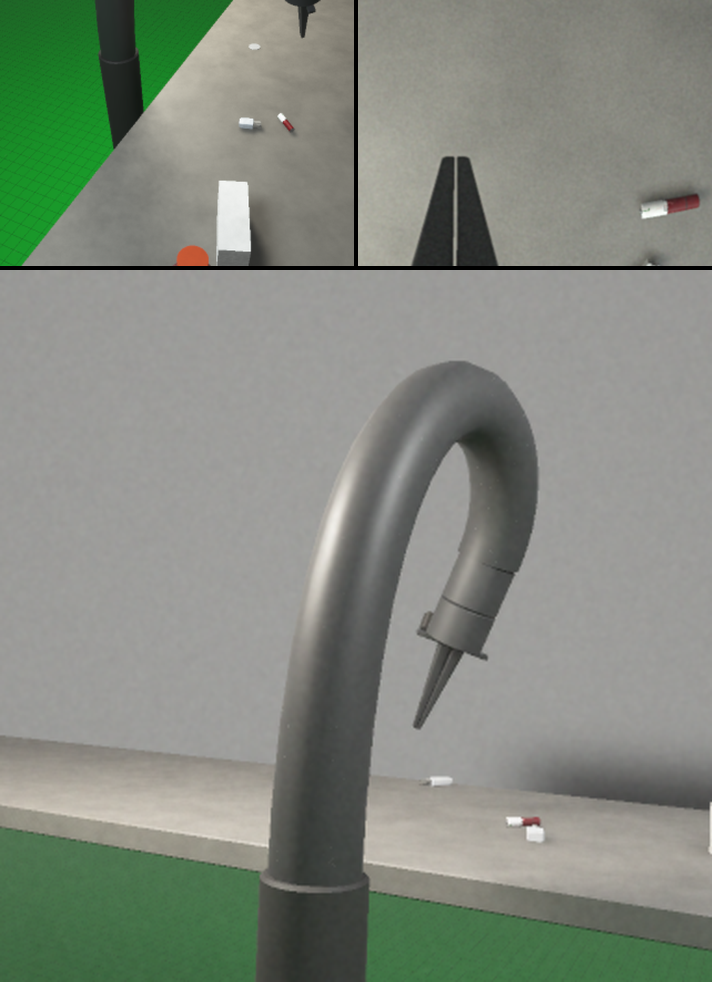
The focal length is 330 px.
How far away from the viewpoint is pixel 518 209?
0.797ft

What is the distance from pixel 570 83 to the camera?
222 millimetres

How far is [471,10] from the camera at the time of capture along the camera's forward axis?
216 millimetres

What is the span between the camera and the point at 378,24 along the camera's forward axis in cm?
22.3

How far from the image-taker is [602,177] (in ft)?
0.763

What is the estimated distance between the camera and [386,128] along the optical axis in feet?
0.786

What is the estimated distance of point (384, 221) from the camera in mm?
257

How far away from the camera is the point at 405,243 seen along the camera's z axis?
259mm

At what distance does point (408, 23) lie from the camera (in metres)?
0.221
